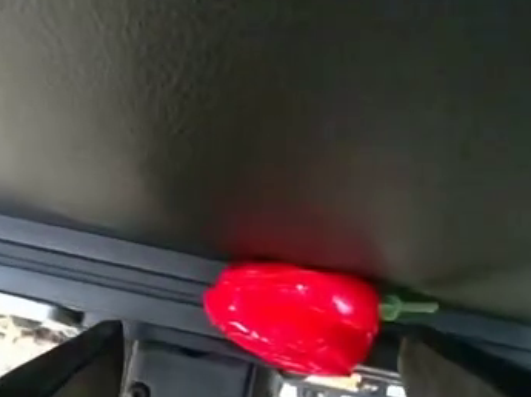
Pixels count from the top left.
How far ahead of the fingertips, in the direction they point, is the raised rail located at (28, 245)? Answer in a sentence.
Counting only the direction the gripper points, the raised rail located at (28, 245) is ahead of the jaw tips by 3.2 cm.
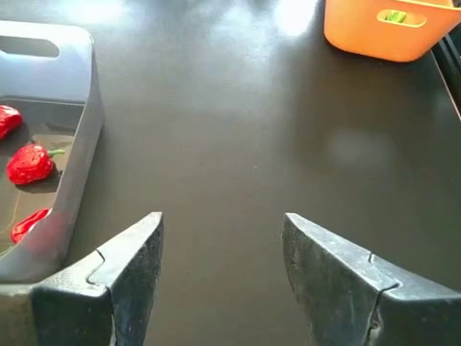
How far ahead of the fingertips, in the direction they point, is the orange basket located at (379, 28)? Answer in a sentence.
Counting only the direction the gripper points, the orange basket located at (379, 28) is ahead of the jaw tips by 27.9 cm.
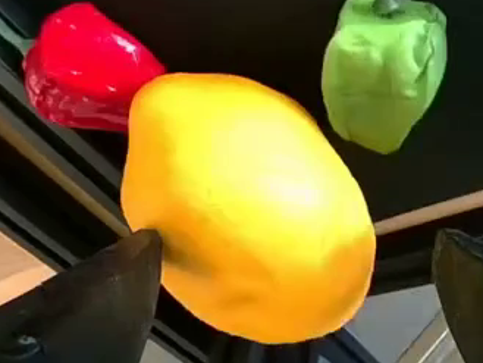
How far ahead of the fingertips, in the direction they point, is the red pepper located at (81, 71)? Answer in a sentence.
Counting only the direction the gripper points, the red pepper located at (81, 71) is ahead of the jaw tips by 3.0 cm.
